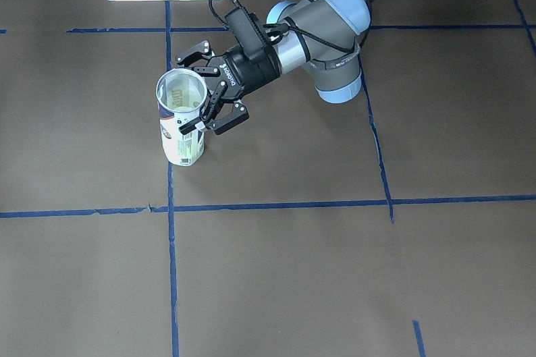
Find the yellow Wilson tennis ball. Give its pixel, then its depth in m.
(178, 95), 0.759 m
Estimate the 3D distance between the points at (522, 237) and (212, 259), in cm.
56.5
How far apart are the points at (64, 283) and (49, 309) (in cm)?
4.5
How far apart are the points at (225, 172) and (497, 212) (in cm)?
50.5
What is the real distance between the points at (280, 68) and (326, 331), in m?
0.43
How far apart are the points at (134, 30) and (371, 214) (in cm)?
60.6
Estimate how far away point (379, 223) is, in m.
0.84
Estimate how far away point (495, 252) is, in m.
0.83
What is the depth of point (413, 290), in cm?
79.4
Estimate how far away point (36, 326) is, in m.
0.75
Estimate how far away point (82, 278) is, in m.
0.78
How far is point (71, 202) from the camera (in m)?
0.83
